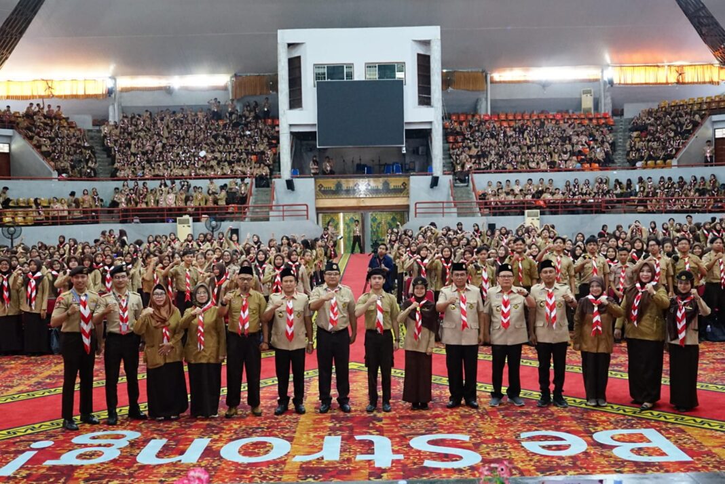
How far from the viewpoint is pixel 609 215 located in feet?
77.6

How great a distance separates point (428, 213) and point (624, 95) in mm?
18207

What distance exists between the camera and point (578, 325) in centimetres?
812

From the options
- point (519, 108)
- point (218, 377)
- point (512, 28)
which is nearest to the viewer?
point (218, 377)

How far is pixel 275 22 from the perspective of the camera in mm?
31516

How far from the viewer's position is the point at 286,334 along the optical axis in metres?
7.85

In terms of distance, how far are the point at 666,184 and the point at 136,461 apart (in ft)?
77.7

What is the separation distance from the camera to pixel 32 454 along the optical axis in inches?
263

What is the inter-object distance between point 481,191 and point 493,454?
21.7 meters

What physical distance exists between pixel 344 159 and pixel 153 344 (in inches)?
1058

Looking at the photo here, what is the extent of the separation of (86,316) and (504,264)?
193 inches

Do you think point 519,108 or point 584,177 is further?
point 519,108

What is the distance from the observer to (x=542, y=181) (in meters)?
26.5

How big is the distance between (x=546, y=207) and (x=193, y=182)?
13.8 metres

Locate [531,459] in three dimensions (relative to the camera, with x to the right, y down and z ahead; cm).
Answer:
(155, 199, 623)

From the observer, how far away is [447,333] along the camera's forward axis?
7.98 m

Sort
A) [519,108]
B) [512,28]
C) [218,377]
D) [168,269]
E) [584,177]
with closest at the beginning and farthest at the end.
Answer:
[218,377] < [168,269] < [584,177] < [512,28] < [519,108]

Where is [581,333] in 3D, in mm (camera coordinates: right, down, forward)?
(2609, 1088, 8102)

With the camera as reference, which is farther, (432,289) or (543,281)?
(432,289)

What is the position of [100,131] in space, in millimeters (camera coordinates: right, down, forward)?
(-13424, -5659, 34875)

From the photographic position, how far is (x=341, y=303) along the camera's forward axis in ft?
26.1

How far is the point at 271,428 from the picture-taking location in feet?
24.2

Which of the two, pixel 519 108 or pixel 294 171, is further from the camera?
pixel 519 108
